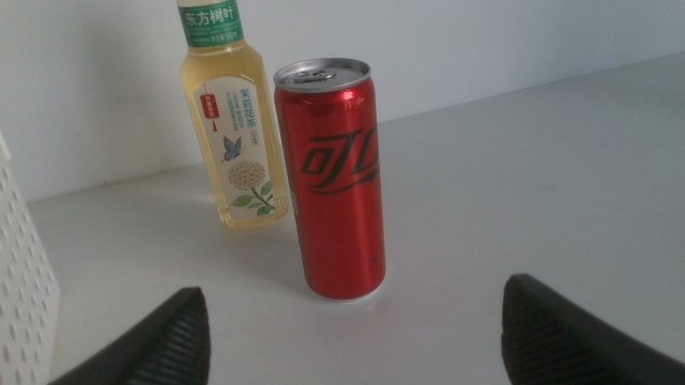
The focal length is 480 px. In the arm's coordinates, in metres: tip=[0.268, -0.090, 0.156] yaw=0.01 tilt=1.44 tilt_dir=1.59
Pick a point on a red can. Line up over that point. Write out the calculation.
Red can: pixel (332, 182)
Going straight down, the gripper lands: below the image
Offset right in the image ~ -0.012 m
Offset up in the image ~ 0.148 m
Image right, in the arm's axes = (cos(yaw), sin(yaw)) = (cos(0.01), sin(0.01)) = (1.000, 0.010)
Image up, in the arm's axes = (-sin(yaw), cos(yaw)) = (-0.010, 1.000)
Move = offset right * image right + offset up * image up = -0.012 * (1.000, 0.010) + 0.148 * (-0.010, 1.000) = (-0.013, 0.148) m
Goal = tip + move = (0.268, -0.090) + (-0.013, 0.148) = (0.255, 0.058) m
Length of the move = sqrt((-0.013)**2 + 0.148**2) = 0.149 m
Lined up already (within 0.02 m)? 0.149 >= 0.02, so no
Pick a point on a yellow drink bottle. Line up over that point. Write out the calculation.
Yellow drink bottle: pixel (230, 139)
Going straight down, the gripper lands: below the image
Offset right in the image ~ -0.091 m
Offset up in the image ~ 0.250 m
Image right, in the arm's axes = (cos(yaw), sin(yaw)) = (cos(0.01), sin(0.01)) = (1.000, 0.010)
Image up, in the arm's axes = (-sin(yaw), cos(yaw)) = (-0.010, 1.000)
Move = offset right * image right + offset up * image up = -0.091 * (1.000, 0.010) + 0.250 * (-0.010, 1.000) = (-0.093, 0.249) m
Goal = tip + move = (0.268, -0.090) + (-0.093, 0.249) = (0.175, 0.159) m
Length of the move = sqrt((-0.093)**2 + 0.249**2) = 0.266 m
Lined up already (within 0.02 m)? 0.266 >= 0.02, so no
